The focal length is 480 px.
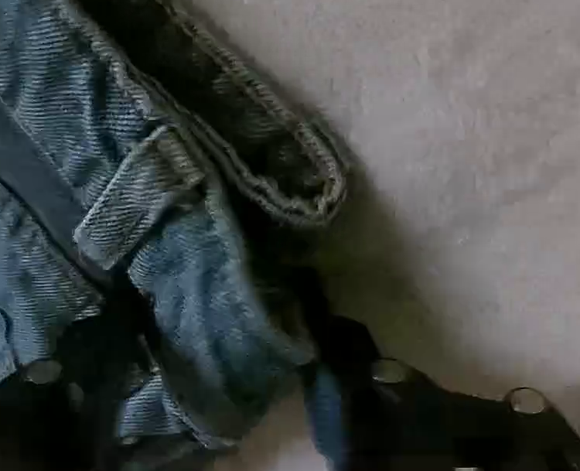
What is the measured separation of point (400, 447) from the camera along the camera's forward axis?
63mm

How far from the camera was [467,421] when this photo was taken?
0.071 m

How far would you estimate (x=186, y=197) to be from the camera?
89 millimetres

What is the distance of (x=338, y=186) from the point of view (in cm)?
9.2

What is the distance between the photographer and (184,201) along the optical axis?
9.0cm

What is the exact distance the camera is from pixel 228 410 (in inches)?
4.11

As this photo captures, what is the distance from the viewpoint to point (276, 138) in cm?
9.3

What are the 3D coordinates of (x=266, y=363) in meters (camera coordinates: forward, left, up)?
(0.095, 0.004, -0.026)

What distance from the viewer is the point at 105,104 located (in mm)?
87

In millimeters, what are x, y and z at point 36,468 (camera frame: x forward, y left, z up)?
(52, 32, -33)

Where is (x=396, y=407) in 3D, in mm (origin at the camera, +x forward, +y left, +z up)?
(72, -17, -28)

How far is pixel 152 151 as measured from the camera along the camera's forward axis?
8.7 cm

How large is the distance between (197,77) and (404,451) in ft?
0.259
